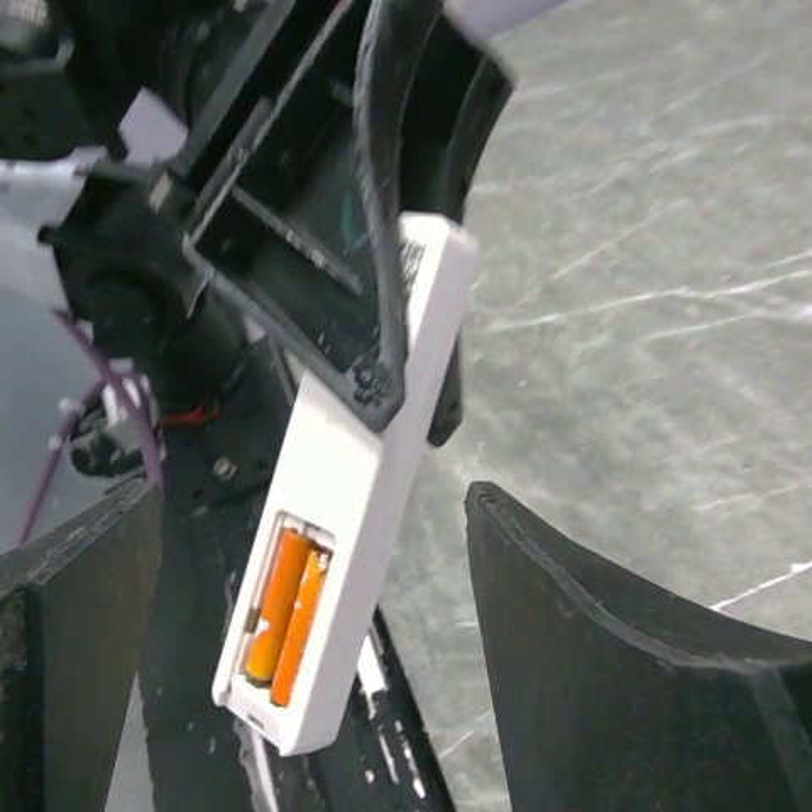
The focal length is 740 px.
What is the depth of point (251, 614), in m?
0.207
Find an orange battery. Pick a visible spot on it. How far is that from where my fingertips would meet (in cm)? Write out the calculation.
Where the fingertips would meet: pixel (309, 495), depth ~ 14.9 cm
Orange battery: pixel (307, 601), depth ~ 19.8 cm
Ahead = object depth - fingertip depth = 19.8 - 14.9 = 4.9 cm
Right of the fingertips ~ -0.3 cm
Down from the fingertips ~ 3.5 cm
Distance = sqrt(ahead**2 + right**2 + down**2) = sqrt(4.9**2 + (-0.3)**2 + 3.5**2) = 6.0 cm
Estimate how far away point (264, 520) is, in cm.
21.1
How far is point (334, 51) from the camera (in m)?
0.197
